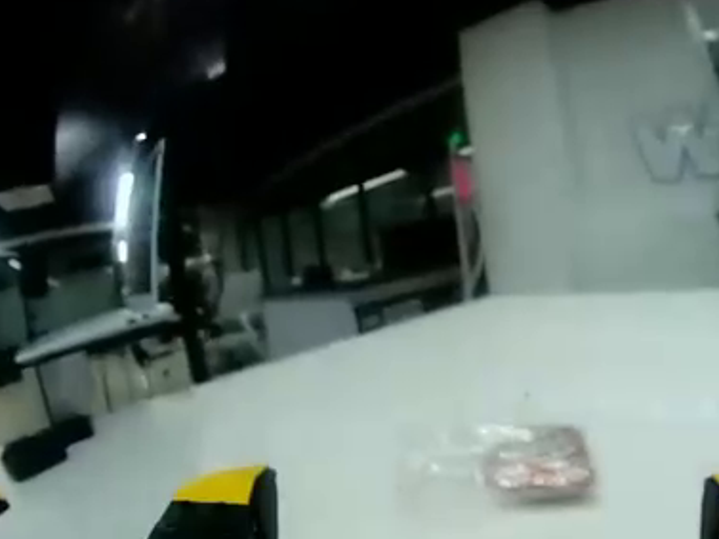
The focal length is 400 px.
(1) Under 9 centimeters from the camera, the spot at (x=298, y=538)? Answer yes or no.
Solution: No
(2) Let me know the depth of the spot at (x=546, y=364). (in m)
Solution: 0.449 meters
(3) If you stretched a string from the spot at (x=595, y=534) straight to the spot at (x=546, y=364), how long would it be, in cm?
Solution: 31.6 centimeters
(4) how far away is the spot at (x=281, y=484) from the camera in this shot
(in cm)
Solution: 30.3 centimeters
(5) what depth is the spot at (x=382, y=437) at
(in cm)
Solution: 36.2 centimeters
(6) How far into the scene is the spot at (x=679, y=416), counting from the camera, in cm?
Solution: 23.1 centimeters
